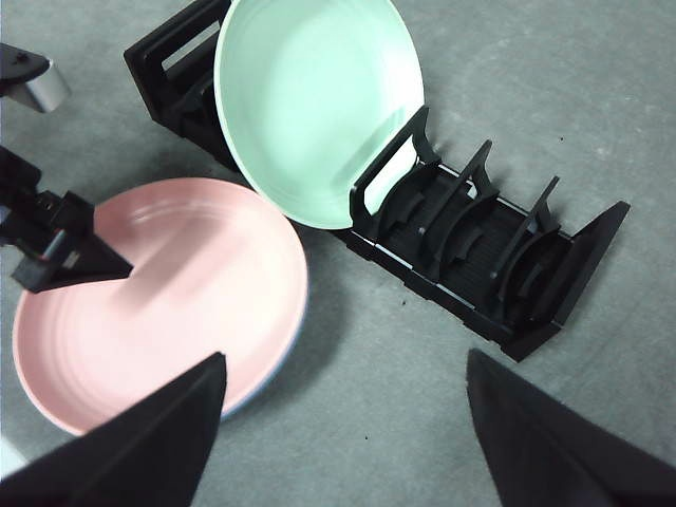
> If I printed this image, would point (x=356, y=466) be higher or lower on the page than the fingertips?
Lower
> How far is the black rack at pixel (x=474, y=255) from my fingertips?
Roughly 0.298 m
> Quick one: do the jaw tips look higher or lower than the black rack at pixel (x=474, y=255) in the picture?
Lower
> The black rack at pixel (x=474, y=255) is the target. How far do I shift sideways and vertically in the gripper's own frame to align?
0.107 m right, 0.075 m down
